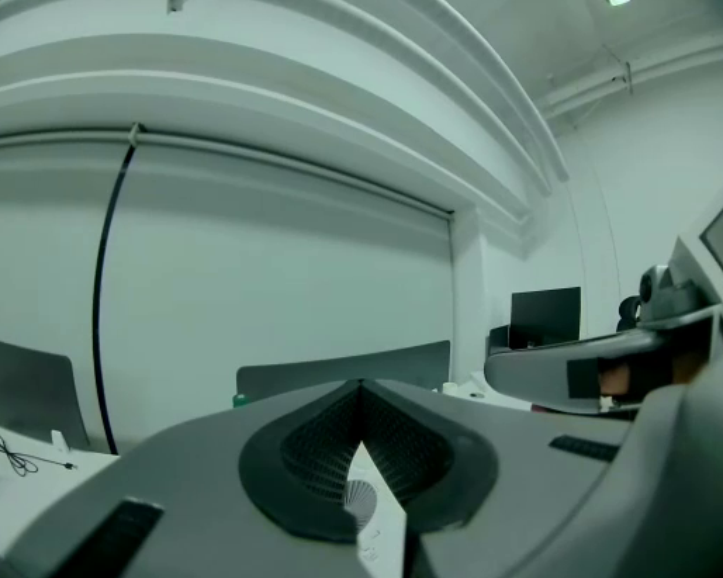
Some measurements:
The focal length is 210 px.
Compute the depth of the spot at (372, 176) in camera coordinates. Tell me briefly. -> The estimated depth of the spot at (372, 176) from the camera is 97.8 centimeters.
Compute the depth of the spot at (242, 277) in camera coordinates. Tell me briefly. -> The estimated depth of the spot at (242, 277) from the camera is 68.7 centimeters.
Compute the depth of the spot at (440, 284) in camera coordinates. Tell me briefly. -> The estimated depth of the spot at (440, 284) from the camera is 126.0 centimeters.
Compute the depth of the spot at (241, 117) in camera coordinates. Tell me briefly. -> The estimated depth of the spot at (241, 117) from the camera is 54.9 centimeters.
Compute the depth of the spot at (197, 106) in camera coordinates. Tell me briefly. -> The estimated depth of the spot at (197, 106) from the camera is 45.4 centimeters.
